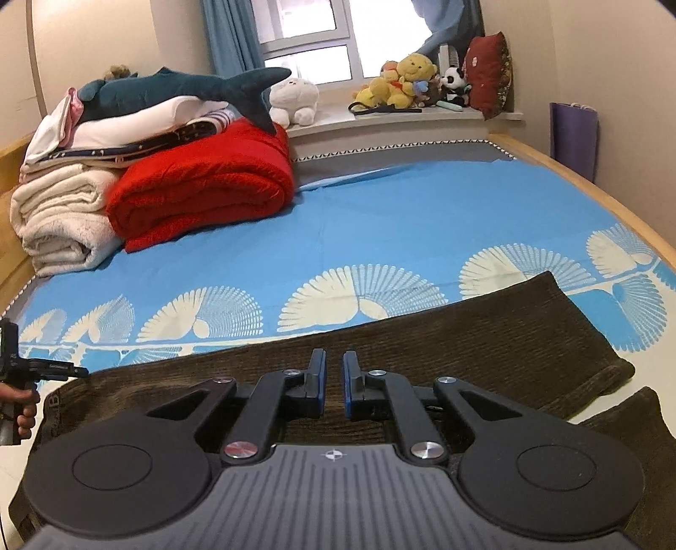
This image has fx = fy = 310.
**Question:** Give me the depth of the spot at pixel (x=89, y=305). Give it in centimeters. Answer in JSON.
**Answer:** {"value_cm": 69}

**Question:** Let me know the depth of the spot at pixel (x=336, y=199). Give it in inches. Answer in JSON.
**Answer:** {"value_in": 35}

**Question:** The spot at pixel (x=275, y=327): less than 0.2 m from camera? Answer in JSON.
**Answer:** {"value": false}

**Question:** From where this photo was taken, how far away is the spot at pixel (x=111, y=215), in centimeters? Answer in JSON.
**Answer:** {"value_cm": 79}

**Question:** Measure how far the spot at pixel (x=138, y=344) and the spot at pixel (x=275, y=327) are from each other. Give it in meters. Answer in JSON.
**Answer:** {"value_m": 0.30}

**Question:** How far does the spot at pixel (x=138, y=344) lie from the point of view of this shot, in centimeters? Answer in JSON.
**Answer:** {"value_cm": 53}

